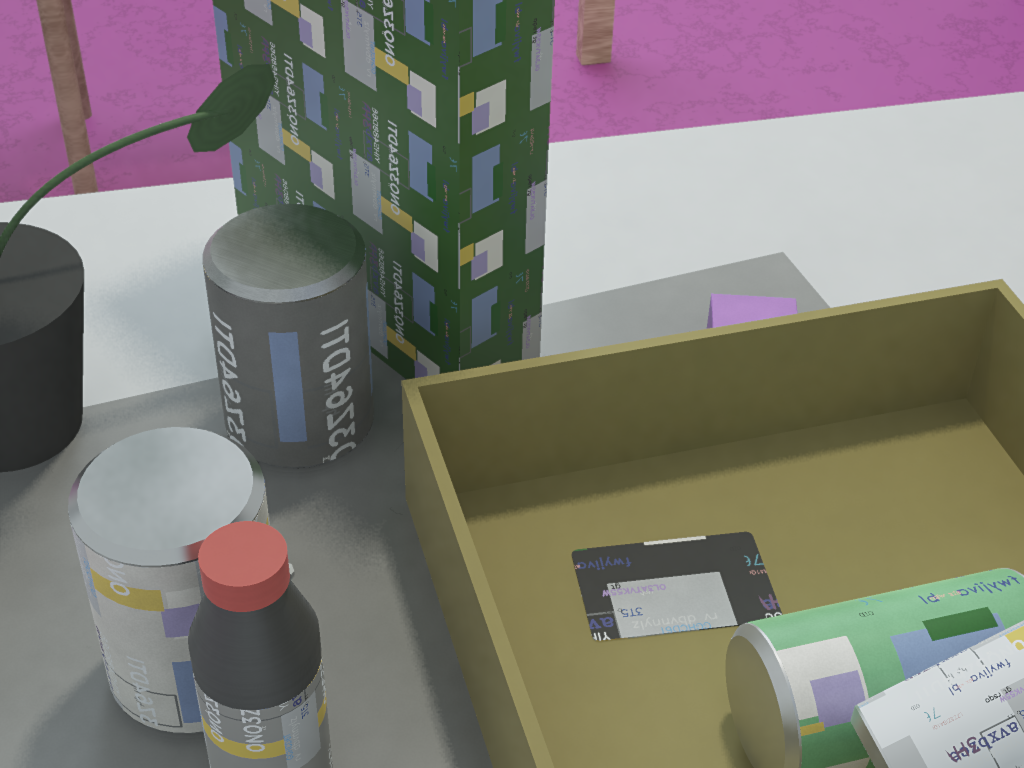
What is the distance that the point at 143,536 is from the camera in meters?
0.574

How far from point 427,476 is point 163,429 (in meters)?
0.116

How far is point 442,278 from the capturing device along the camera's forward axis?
737 millimetres

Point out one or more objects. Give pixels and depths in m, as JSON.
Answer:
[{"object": "bottle", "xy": [257, 656], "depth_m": 0.538}, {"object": "card", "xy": [674, 586], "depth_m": 0.702}]

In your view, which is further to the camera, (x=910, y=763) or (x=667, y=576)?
(x=667, y=576)

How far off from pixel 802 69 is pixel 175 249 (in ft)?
5.447

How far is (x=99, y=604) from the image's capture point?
0.599 metres

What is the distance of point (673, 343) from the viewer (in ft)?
2.360

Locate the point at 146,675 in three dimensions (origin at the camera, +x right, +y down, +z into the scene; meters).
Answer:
(-0.144, 0.115, 0.613)

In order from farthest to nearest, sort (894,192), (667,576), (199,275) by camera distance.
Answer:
(894,192) → (199,275) → (667,576)

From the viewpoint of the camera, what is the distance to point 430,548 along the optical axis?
69.6 cm

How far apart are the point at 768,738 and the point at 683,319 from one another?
11.95 inches

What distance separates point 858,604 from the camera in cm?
61.7

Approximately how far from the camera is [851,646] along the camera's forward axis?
0.595 metres

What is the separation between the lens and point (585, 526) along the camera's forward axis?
730mm

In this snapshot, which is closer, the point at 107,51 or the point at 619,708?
the point at 619,708

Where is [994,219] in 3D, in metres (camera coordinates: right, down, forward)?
(0.288, -0.098, 0.931)

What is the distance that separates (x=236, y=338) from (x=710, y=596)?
0.243 meters
